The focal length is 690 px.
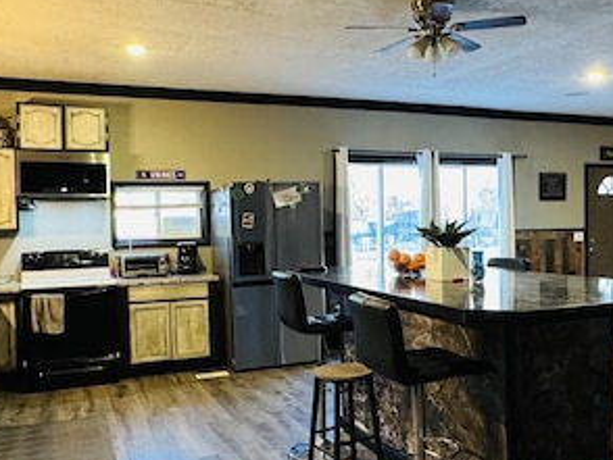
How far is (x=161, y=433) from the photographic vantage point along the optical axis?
15.1 feet

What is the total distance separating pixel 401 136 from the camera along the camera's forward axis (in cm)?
767

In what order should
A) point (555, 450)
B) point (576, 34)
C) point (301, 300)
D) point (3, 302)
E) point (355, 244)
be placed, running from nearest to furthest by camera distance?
1. point (555, 450)
2. point (301, 300)
3. point (576, 34)
4. point (3, 302)
5. point (355, 244)

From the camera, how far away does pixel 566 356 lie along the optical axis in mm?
2880

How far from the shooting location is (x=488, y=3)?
12.9 feet

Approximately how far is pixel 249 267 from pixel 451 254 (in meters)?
3.05

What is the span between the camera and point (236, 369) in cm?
624

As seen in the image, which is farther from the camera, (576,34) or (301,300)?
(576,34)

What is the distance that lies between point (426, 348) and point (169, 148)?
4176 mm

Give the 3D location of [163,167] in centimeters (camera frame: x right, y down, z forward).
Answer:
(-132, -58, 670)

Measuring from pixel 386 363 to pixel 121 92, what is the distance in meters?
4.70

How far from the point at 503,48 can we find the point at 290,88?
7.42ft

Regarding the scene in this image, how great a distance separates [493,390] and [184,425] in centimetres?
257

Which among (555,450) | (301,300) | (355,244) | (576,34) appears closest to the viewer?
(555,450)

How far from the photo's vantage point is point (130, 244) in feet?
21.7

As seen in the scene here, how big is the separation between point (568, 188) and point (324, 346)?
4193mm

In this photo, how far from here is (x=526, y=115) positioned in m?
8.31

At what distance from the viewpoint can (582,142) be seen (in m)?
8.70

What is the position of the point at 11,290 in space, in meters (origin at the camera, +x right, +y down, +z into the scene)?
(-2.32, 0.49, 5.72)

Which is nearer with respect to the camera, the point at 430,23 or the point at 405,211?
the point at 430,23

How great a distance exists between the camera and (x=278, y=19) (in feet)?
14.2

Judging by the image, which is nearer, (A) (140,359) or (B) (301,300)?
(B) (301,300)

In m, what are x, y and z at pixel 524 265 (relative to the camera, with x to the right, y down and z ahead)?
(1.66, 0.27, 5.12)
